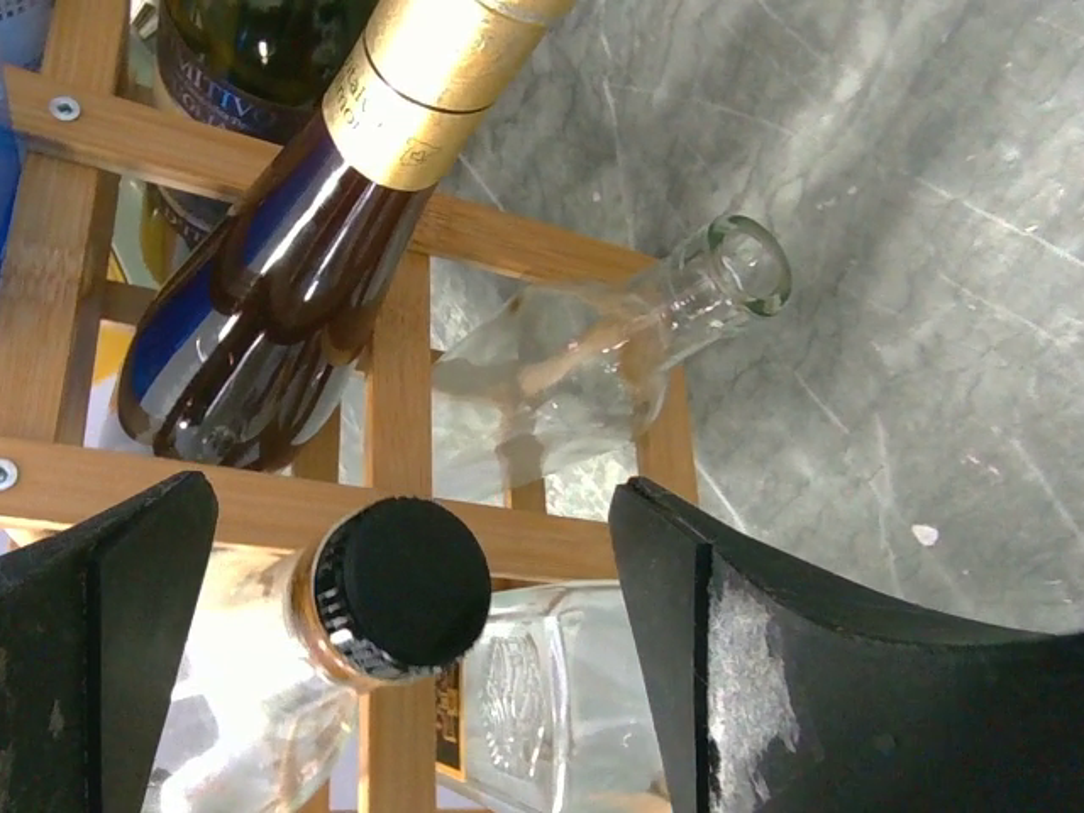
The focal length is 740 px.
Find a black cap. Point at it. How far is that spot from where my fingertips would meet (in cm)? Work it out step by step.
Where the fingertips would meet: pixel (411, 495), depth ≈ 14.9 cm
Black cap: pixel (398, 575), depth ≈ 11.5 cm
Ahead = object depth − fingertip depth = 11.5 − 14.9 = -3.4 cm
Right of the fingertips ≈ -0.1 cm
Down from the fingertips ≈ 0.8 cm
Distance = √(ahead² + right² + down²) = √((-3.4)² + (-0.1)² + 0.8²) = 3.5 cm
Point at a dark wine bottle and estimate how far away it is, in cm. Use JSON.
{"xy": [254, 329], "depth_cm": 20.8}
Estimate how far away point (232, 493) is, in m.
0.19
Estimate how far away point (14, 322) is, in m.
0.19
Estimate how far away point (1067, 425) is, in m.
0.22
